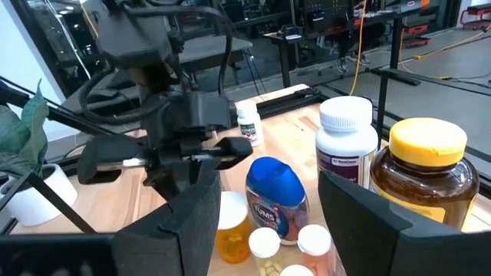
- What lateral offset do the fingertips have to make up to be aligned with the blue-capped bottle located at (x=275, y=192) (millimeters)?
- 12 millimetres right
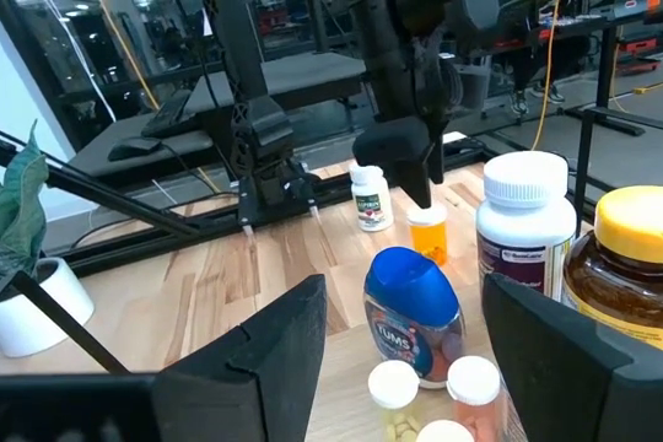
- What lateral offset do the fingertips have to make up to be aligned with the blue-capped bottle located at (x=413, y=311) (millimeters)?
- 12 millimetres right
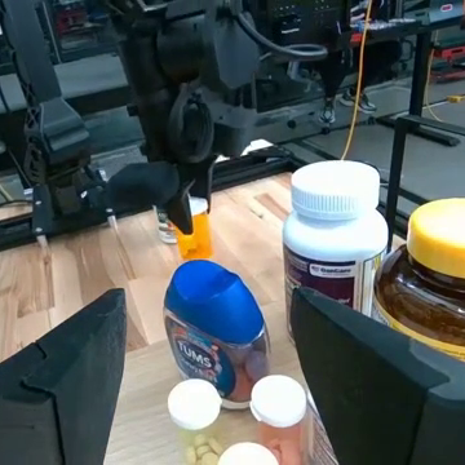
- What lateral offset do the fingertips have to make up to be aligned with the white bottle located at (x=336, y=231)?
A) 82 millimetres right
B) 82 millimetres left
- A) 82 millimetres right
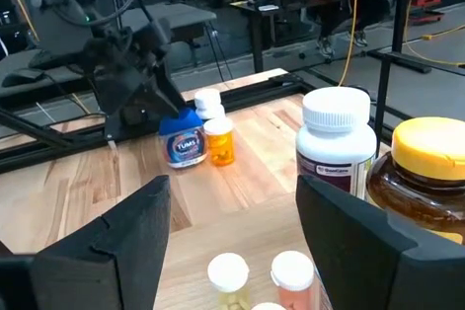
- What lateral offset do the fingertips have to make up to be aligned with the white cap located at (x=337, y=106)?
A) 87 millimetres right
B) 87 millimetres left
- A) 87 millimetres right
